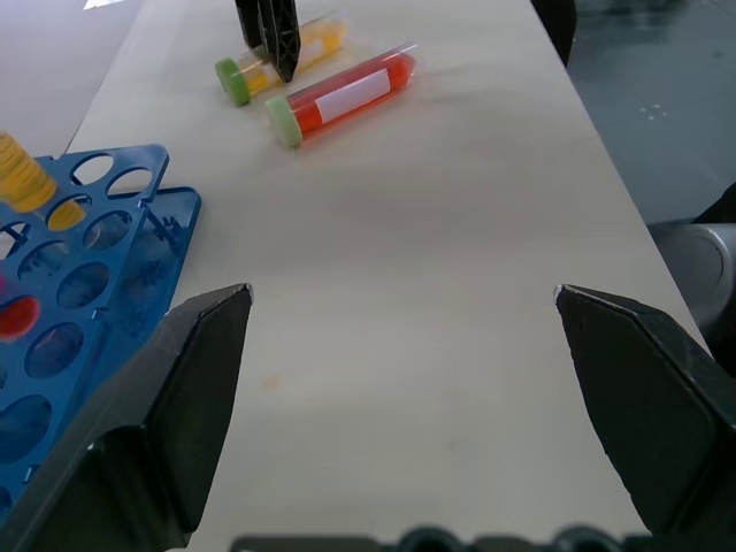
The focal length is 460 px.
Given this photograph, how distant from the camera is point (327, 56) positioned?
1.225ft

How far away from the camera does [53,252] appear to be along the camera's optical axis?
24.8 centimetres

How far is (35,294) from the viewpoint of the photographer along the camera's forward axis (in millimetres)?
221

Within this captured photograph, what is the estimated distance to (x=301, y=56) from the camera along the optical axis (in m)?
0.36

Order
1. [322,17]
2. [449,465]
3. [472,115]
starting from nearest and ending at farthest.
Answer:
[449,465] → [472,115] → [322,17]

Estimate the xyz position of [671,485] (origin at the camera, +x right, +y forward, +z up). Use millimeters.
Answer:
(45, 67, -31)

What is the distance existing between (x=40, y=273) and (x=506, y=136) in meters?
0.28

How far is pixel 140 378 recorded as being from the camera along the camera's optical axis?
6.3 centimetres

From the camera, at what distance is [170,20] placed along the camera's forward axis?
0.48m

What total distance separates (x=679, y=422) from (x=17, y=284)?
0.28 meters

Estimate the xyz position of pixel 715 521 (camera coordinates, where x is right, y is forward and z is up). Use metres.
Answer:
(0.048, 0.061, -0.034)

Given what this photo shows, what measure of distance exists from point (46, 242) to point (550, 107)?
0.31 metres

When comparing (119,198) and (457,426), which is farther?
(119,198)

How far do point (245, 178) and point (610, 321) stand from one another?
273 mm

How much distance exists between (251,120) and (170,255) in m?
0.13

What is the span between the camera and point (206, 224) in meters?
0.29

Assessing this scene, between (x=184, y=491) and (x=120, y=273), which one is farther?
(x=120, y=273)

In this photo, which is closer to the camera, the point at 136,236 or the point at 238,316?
the point at 238,316

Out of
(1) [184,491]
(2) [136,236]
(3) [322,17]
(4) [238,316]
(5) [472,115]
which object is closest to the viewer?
(1) [184,491]

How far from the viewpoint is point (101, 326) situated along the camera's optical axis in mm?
209

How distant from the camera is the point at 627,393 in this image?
0.254 feet

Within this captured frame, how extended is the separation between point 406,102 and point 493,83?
0.208ft

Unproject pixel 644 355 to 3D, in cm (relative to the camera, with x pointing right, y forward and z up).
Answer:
(4.4, 7.2, -1.3)
